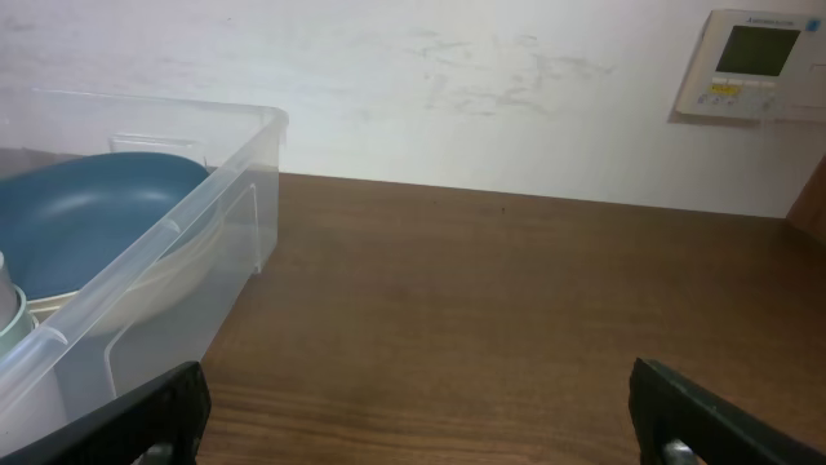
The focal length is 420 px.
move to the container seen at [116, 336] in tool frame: Left 13.6cm, down 5.3cm, forward 8.2cm
